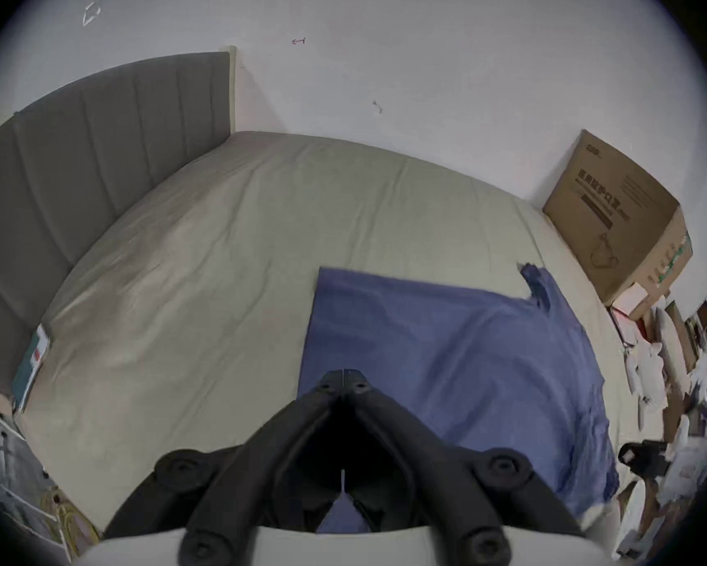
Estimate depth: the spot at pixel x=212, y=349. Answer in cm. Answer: 24.4 centimeters
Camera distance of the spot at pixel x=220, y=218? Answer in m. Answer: 0.395 meters
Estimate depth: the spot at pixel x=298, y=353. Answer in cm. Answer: 26.7 centimeters
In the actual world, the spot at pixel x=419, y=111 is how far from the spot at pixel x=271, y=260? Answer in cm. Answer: 80.0 centimeters
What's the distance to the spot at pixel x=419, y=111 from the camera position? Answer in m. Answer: 0.705 meters
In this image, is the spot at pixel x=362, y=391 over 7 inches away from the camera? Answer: No
